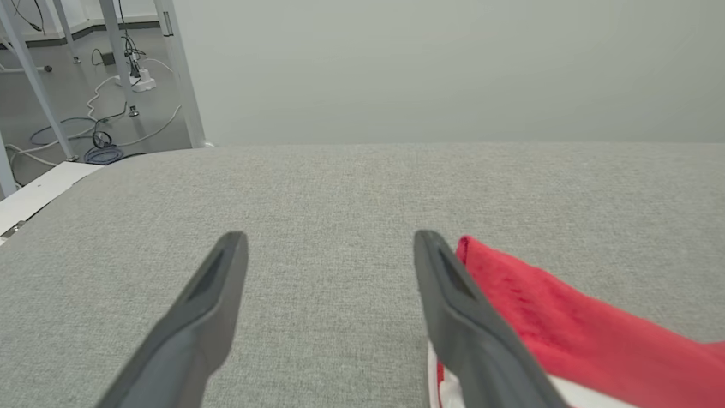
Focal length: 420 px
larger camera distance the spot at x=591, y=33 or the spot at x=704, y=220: the spot at x=591, y=33
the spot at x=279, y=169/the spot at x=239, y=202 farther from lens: the spot at x=279, y=169
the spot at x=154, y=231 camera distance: 0.313 metres
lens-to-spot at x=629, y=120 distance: 0.657 metres
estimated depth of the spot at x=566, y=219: 0.310 metres
